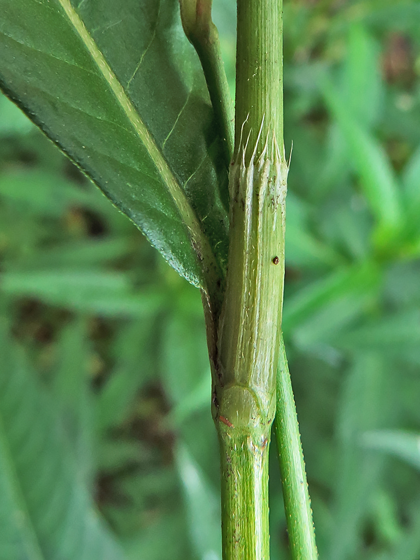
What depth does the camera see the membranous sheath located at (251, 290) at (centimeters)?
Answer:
Roughly 4.8 centimeters from the viewpoint.
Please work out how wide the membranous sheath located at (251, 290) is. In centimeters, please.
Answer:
That'd be about 0.3 centimeters.
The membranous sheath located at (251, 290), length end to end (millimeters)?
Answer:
Roughly 18 millimeters.
